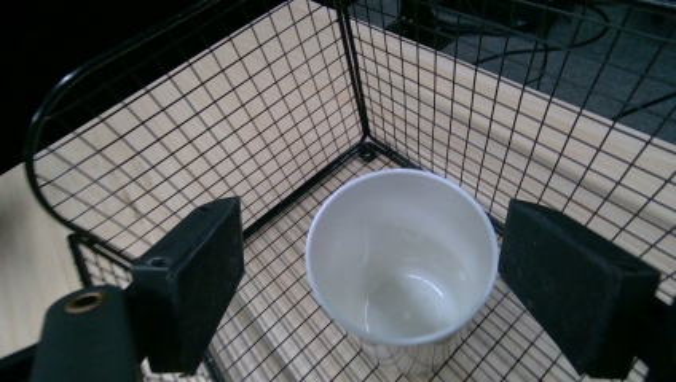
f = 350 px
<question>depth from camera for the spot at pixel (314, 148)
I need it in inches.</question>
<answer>13 in</answer>
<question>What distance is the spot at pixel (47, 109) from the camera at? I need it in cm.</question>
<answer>14 cm</answer>
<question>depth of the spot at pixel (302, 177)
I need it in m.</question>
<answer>0.30 m</answer>
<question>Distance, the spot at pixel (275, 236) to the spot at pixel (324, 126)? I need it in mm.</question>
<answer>123 mm</answer>
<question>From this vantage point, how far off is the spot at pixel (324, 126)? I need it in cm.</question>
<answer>34 cm</answer>
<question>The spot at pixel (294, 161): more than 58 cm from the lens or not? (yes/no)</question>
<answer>no</answer>
